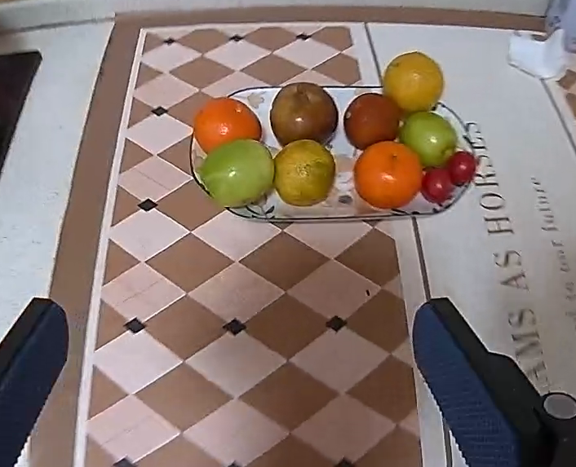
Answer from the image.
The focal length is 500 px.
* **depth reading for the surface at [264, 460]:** 361 mm
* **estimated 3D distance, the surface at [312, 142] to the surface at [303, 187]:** 45 mm
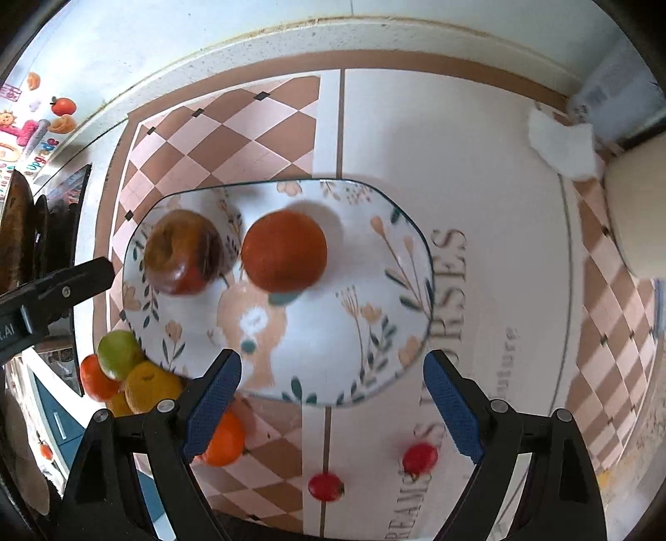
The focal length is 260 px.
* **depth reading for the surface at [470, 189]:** 183 mm
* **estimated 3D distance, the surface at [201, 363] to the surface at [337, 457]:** 147 mm
